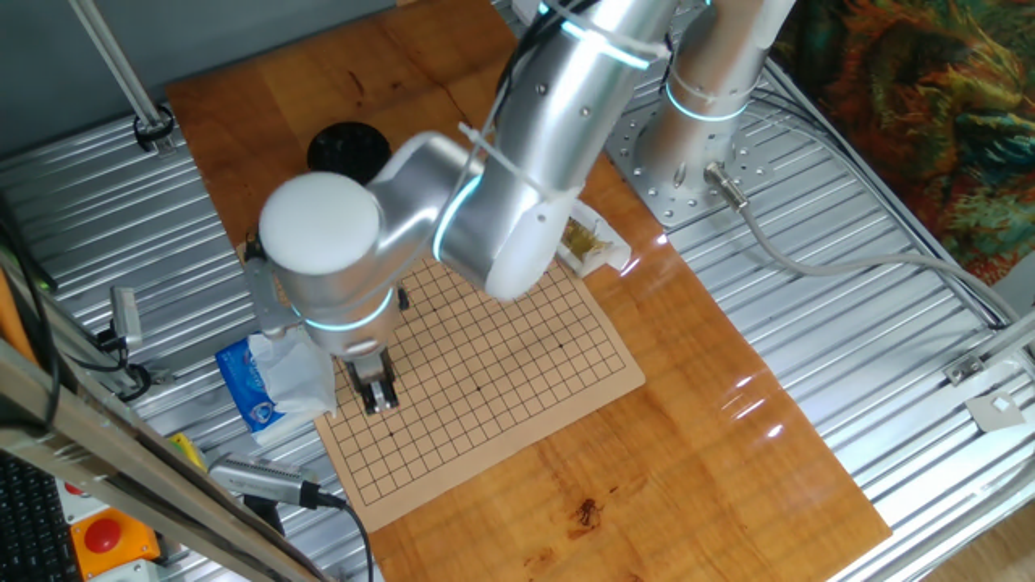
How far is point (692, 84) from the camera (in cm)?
104.0
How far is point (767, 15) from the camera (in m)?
0.90
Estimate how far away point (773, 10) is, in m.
0.89
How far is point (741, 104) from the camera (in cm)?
106.8
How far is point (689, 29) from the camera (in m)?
1.02
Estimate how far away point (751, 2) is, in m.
0.89
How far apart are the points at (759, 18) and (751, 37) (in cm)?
4.0
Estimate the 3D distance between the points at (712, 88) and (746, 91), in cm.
5.4
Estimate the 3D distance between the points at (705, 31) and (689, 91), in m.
0.10
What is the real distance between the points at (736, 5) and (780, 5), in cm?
5.1
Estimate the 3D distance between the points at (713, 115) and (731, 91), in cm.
5.0
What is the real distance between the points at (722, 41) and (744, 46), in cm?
2.9
